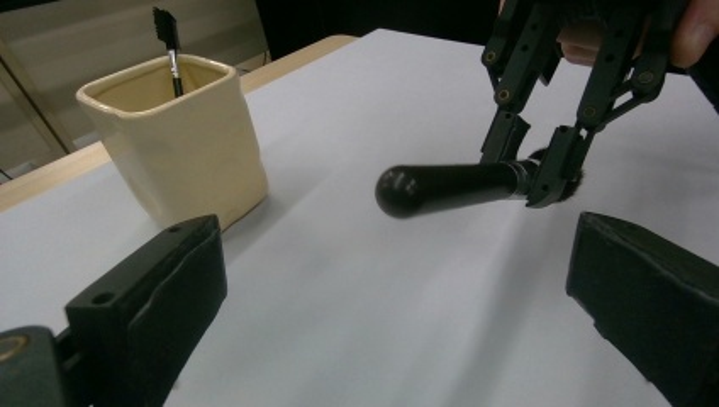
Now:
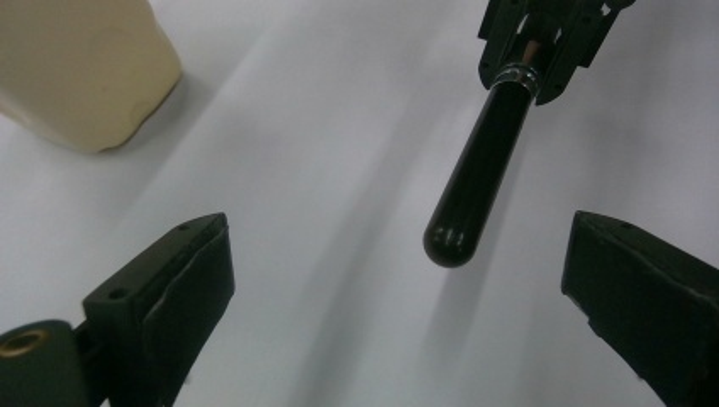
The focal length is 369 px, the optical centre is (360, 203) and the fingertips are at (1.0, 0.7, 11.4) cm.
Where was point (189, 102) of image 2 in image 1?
[267, 214]
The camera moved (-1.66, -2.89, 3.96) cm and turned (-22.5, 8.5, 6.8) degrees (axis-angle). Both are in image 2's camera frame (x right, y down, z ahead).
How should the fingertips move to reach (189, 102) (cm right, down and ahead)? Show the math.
Same point in image 1: (267, 214)
Lens distortion: small
Corrected for the turn = (267, 214) rotated by (22.5, -8.5, -6.8) degrees = (190, 76)
Disparity in y = 76 − 102 = -26 px
Pixels from centre = 76 − 203 = -127 px
Depth = (focal length × move down − pixels from centre × move ahead) ÷ disparity = (369 × (-2.89) − (-127) × 3.96) ÷ (-26) = (-1066.41 − (-502.92)) ÷ (-26) = -563.49 ÷ (-26) = 21.7 cm
Right of the camera = (x − centre x) × depth ÷ focal length = (189 − 360) × 21.7 ÷ 369 = -10.1 cm
Down from the camera = (y − centre y) × depth ÷ focal length = (102 − 203) × 21.7 ÷ 369 = -5.9 cm
From the fingertips = (right, down, depth) − fingertips = (-10.1, -5.9, 21.7) − (1.0, 0.7, 11.4) = (-11.1, -6.6, 10.3) cm
Between the fingers? no
